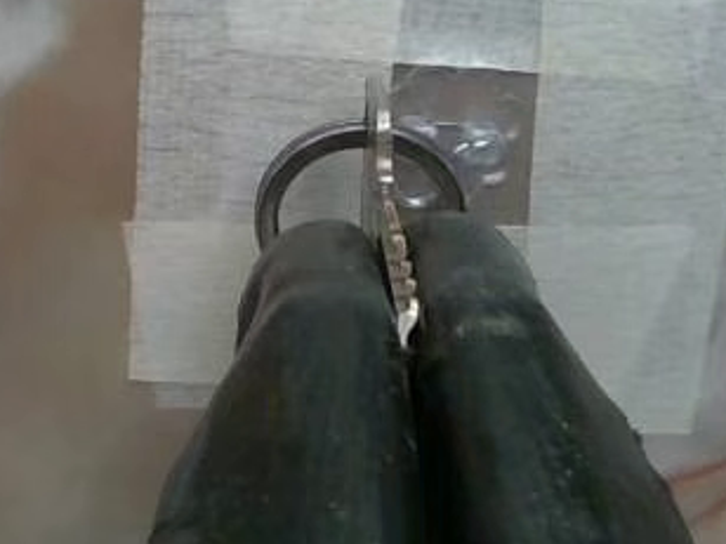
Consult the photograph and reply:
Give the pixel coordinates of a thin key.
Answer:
(387, 198)

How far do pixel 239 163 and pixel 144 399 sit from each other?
4.4cm

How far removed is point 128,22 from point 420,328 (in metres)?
0.065

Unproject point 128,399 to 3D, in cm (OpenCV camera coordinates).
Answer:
(-3.7, 2.0, 15.1)

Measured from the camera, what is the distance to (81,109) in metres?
0.124

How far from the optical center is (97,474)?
158 millimetres

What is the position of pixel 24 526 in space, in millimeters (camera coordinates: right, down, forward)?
(-57, 43, 161)

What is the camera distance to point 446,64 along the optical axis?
130mm

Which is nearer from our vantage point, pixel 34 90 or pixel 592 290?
pixel 34 90

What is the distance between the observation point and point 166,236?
0.137 metres

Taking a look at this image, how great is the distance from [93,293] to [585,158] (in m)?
0.075

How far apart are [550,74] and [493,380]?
0.076 meters

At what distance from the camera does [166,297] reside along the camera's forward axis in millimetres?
142

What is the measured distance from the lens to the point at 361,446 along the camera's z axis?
63 mm

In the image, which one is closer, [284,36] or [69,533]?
[284,36]

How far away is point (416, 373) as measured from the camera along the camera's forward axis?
75 millimetres

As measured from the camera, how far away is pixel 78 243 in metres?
0.135

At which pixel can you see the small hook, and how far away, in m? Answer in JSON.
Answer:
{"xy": [460, 133], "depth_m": 0.136}

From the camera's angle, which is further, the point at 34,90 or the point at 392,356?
the point at 34,90
